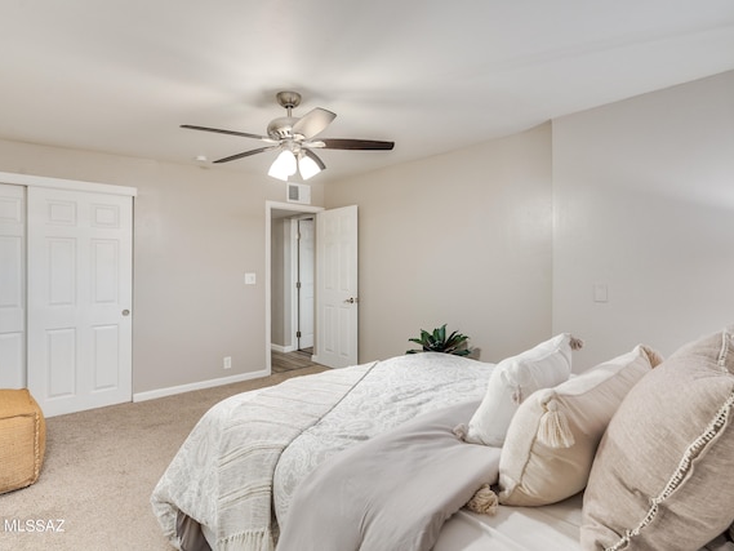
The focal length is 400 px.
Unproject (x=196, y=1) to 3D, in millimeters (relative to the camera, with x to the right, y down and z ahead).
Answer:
(-713, -1145, 1689)

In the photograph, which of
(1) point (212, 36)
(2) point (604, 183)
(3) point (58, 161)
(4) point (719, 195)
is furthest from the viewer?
(3) point (58, 161)

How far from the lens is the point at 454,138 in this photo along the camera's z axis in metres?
3.46

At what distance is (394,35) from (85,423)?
3.76m

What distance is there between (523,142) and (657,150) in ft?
3.25

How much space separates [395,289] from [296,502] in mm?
3280

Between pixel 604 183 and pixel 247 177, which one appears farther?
pixel 247 177

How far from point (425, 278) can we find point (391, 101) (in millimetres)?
1906

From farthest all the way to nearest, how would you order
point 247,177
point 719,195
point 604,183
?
point 247,177
point 604,183
point 719,195

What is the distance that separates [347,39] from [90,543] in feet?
8.91

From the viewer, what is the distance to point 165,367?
418cm

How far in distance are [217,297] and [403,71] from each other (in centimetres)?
323

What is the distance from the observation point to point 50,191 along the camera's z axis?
139 inches

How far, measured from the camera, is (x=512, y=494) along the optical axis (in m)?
1.07

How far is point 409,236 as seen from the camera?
4248mm

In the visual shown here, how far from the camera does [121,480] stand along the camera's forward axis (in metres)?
2.50

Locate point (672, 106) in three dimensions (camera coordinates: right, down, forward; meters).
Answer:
(1.86, -1.03, 2.47)

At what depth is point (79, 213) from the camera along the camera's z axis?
3.69m

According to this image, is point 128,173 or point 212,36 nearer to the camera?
point 212,36

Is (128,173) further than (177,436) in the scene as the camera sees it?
Yes

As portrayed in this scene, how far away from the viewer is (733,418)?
746mm

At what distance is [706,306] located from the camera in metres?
2.37

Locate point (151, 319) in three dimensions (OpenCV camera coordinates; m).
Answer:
(-2.19, 0.45, 4.10)
